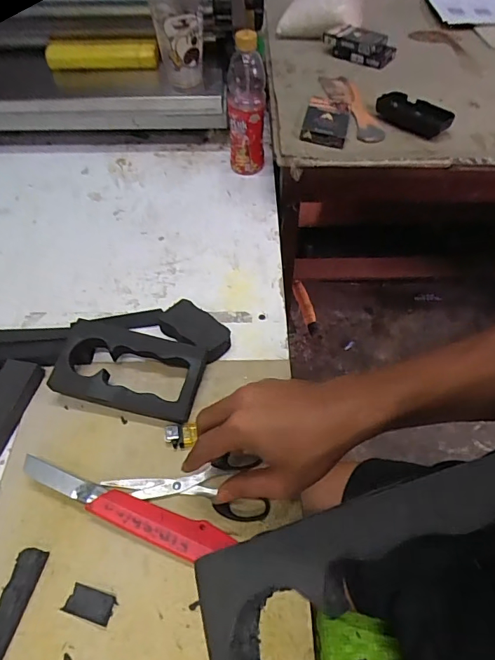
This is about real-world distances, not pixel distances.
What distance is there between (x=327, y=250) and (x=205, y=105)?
0.862m

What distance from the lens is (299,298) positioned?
1187 mm

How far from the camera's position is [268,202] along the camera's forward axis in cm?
70.5

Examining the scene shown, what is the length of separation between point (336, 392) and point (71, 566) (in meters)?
0.269

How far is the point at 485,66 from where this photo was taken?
81.7 centimetres

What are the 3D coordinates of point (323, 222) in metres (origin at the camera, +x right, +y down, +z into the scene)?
(0.241, -0.341, 1.416)

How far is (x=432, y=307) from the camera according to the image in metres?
1.525

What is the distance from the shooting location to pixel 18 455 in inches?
17.34

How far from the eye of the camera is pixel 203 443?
0.342 metres

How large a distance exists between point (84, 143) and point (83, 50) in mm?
156

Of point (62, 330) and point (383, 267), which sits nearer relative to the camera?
point (62, 330)

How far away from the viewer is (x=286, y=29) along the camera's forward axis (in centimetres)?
100.3

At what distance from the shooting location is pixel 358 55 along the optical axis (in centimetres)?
84.7

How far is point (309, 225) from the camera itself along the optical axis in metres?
1.429

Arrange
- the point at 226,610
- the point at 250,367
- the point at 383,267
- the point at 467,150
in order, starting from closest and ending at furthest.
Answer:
the point at 226,610 → the point at 250,367 → the point at 467,150 → the point at 383,267

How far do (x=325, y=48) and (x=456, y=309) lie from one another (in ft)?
3.162

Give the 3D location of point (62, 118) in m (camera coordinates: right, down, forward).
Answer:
(-0.330, -0.376, 0.794)

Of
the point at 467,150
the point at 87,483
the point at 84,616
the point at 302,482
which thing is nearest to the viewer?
the point at 302,482

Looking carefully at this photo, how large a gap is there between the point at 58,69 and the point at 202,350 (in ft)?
2.197

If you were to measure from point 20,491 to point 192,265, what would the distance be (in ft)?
1.106

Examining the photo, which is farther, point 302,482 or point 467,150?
point 467,150

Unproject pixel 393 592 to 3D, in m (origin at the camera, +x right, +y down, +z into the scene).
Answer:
(0.045, 0.081, 0.138)

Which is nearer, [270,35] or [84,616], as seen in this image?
[84,616]
